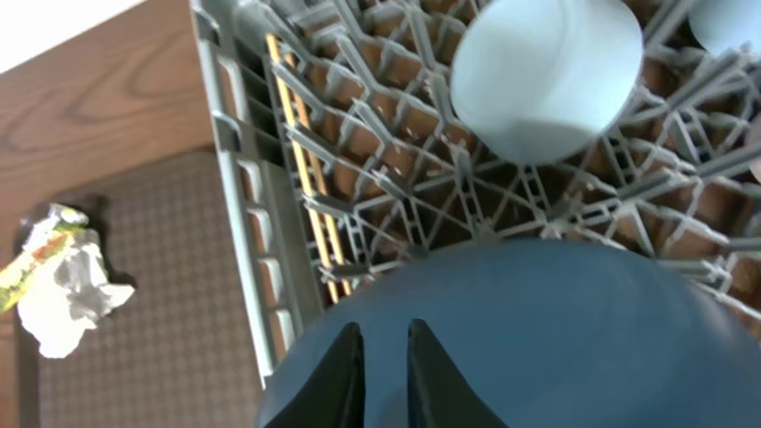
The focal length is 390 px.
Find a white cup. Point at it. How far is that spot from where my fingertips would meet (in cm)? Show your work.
Where the fingertips would meet: pixel (376, 353), depth: about 9.5 cm
White cup: pixel (548, 57), depth: about 21.1 cm
Forward = object depth - fingertip depth = 21.1 - 9.5 = 11.6 cm
Right of the fingertips: about 9.5 cm
Down from the fingertips: about -12.0 cm
Straight-line distance = sqrt(forward^2 + right^2 + down^2) = sqrt(11.6^2 + 9.5^2 + (-12.0)^2) = 19.2 cm
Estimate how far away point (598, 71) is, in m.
0.210
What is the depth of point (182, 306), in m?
0.388
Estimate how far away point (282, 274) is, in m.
0.298
